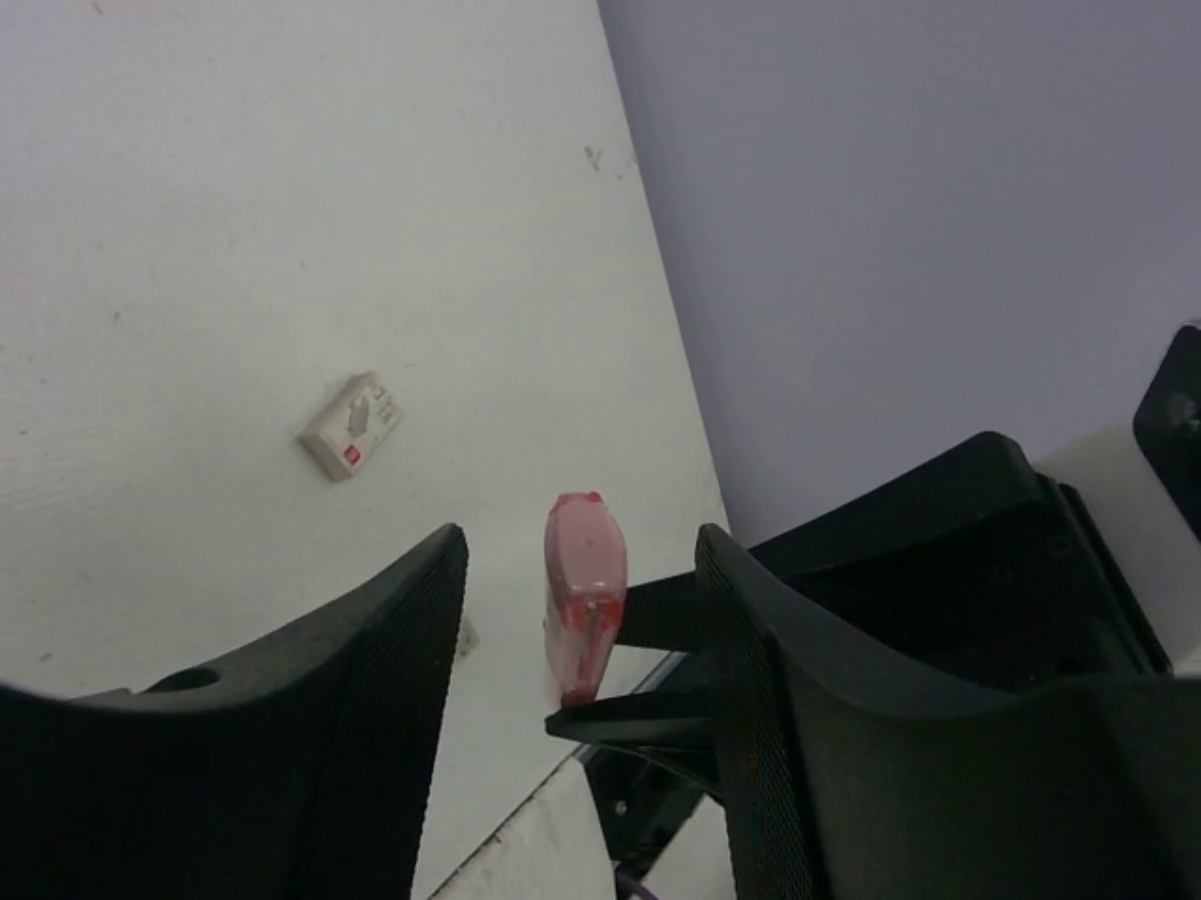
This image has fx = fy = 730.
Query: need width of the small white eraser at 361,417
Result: Close to 3.1 centimetres.
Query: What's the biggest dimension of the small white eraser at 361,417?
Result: Estimated 5.4 centimetres.
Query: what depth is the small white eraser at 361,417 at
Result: 37.3 centimetres or so.
